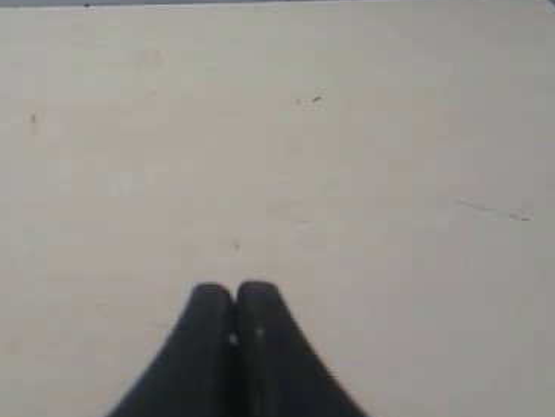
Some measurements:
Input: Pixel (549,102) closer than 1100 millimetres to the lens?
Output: Yes
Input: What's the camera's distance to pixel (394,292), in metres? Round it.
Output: Roughly 0.40 metres
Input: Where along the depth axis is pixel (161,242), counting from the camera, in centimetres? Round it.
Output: Roughly 42 centimetres
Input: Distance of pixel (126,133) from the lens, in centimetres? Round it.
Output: Roughly 50 centimetres
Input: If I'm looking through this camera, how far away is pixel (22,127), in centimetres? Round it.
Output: Roughly 50 centimetres
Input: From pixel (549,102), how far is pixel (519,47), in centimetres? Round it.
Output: Roughly 9 centimetres
